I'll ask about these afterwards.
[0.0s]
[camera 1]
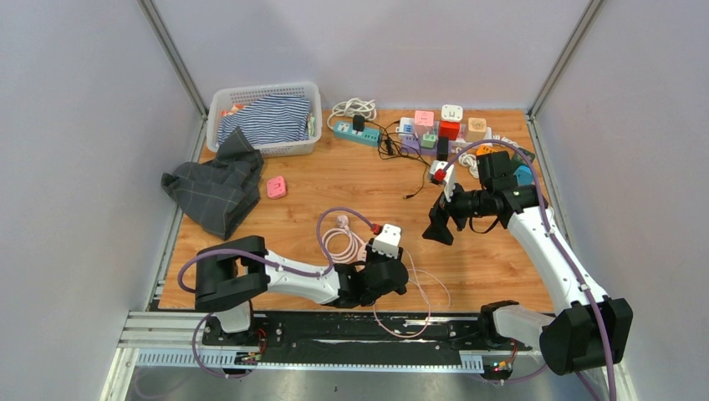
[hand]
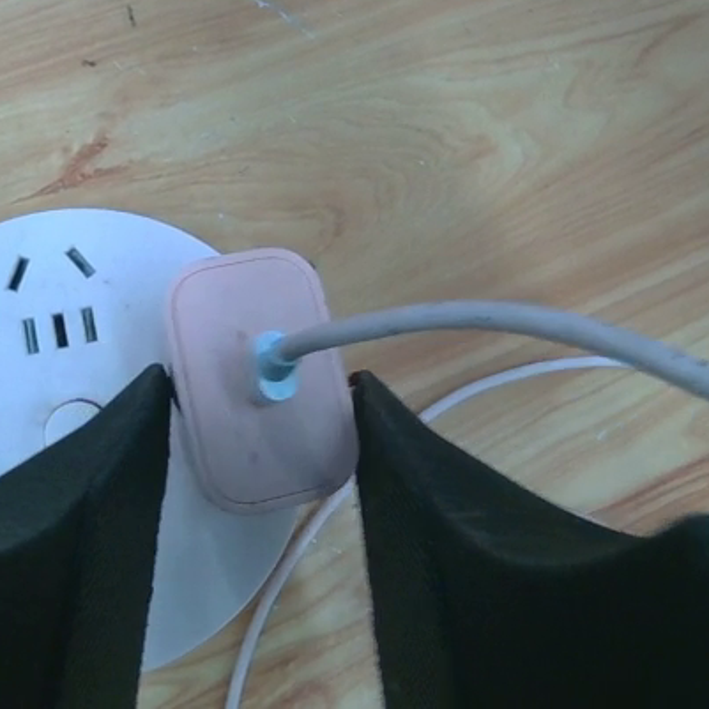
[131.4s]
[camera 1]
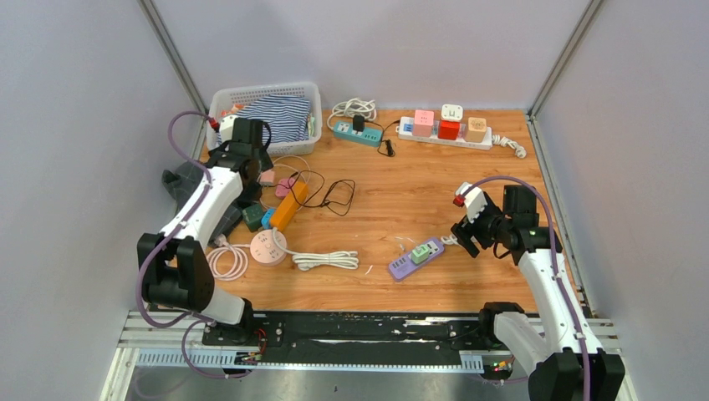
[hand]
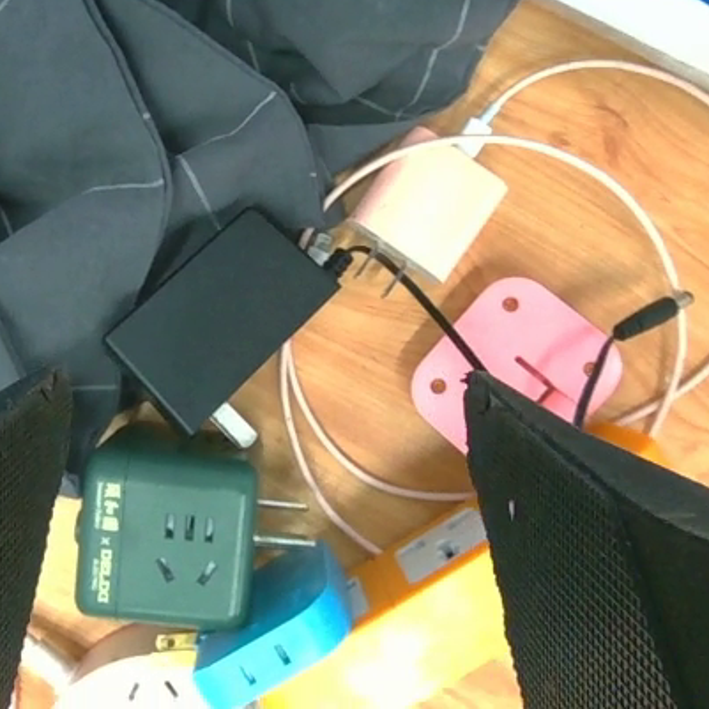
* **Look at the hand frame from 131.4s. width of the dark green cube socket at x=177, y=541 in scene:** 5.7 cm
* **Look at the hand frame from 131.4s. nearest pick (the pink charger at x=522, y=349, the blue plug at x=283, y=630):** the blue plug
